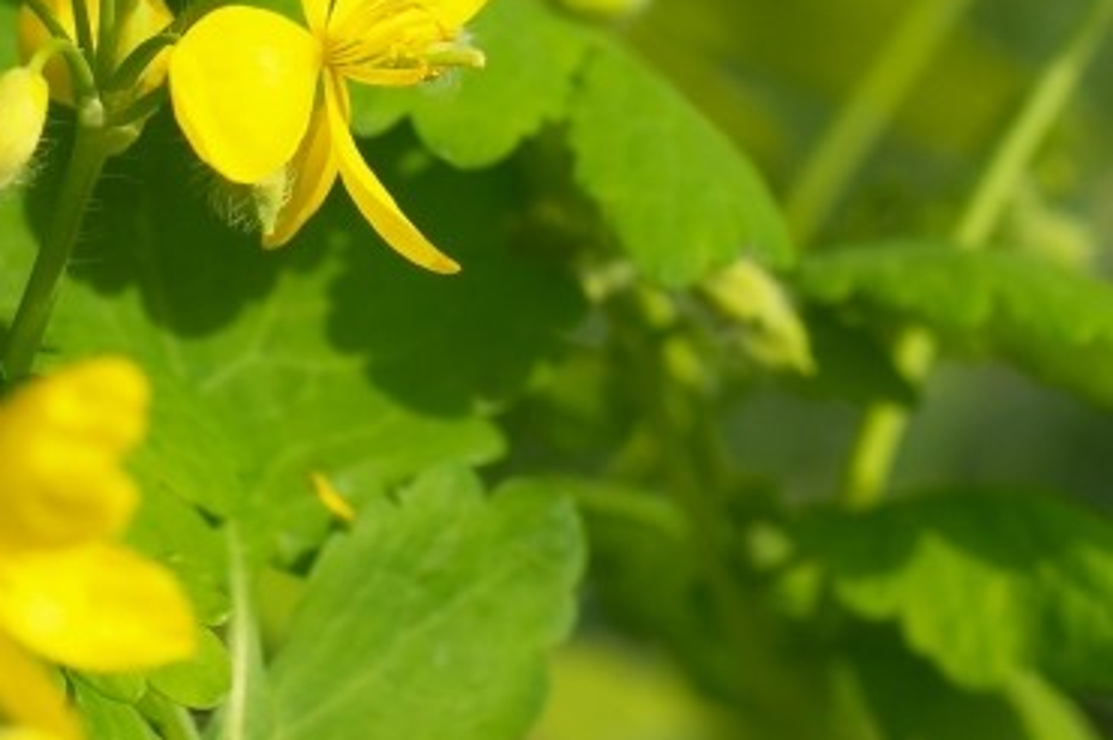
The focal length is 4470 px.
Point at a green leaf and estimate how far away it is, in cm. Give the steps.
Location: (666, 175)
Endpoints: (582, 70), (765, 263)
Size in the image = sqrt((765 - 582)**2 + (263 - 70)**2) = 266 px
True size ~ 1.4 cm
Depth = focal length * true size / size in the image = 4470 * 1.4 / 266 = 23.5 cm
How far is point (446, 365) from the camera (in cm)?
24.2
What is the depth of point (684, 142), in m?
0.235
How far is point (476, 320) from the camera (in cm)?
24.4
